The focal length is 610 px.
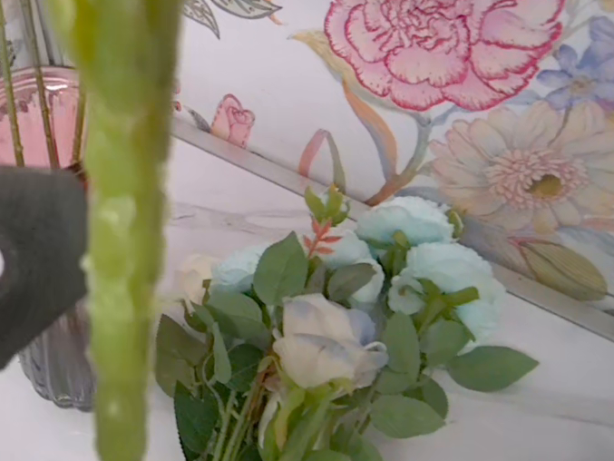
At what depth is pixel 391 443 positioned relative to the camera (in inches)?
17.29

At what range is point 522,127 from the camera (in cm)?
51.1

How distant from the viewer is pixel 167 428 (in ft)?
1.39

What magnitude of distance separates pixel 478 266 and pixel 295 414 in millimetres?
159

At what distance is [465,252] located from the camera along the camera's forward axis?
472 mm

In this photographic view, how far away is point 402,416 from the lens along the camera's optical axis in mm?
405

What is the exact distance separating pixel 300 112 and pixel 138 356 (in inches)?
22.09

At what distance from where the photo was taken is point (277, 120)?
626 millimetres

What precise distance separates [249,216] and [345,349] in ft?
0.73

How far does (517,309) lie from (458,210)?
0.295ft

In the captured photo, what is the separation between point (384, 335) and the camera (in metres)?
0.44

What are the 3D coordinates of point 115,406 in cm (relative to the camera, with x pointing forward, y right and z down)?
(5.5, -1.8, 1.6)

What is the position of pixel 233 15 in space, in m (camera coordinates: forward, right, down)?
(0.586, -0.073, -0.181)

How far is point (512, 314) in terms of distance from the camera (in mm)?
530

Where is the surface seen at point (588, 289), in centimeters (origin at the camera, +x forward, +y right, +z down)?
(56.0, 20.1, 4.7)

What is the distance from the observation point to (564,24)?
46.4 cm

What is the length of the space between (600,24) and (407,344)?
0.687 ft
